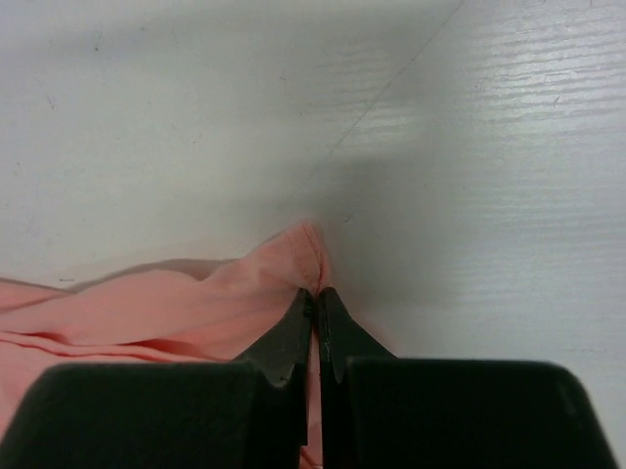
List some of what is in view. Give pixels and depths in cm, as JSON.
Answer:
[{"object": "faint straight diagonal scratch", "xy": [391, 82], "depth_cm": 12.7}]

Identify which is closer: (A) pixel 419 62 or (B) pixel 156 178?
(A) pixel 419 62

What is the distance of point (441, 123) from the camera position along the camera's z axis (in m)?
0.128

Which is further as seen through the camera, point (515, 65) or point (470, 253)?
point (470, 253)

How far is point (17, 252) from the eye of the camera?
0.204 m

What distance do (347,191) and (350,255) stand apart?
26 mm

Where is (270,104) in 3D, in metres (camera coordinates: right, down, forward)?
(-0.017, -0.049, 0.140)

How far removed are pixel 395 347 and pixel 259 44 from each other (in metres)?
0.131

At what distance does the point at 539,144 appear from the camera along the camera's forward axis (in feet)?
0.400

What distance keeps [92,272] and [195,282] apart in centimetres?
6.8

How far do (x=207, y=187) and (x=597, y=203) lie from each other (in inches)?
5.60

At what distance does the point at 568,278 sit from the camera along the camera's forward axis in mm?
134

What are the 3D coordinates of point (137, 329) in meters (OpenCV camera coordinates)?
(-0.085, 0.044, 0.180)

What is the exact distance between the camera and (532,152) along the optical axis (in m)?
0.123

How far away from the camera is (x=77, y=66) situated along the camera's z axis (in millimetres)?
156

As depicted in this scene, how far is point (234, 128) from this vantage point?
14.7 centimetres

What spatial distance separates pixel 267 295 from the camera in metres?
0.158

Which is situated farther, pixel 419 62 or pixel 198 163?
pixel 198 163
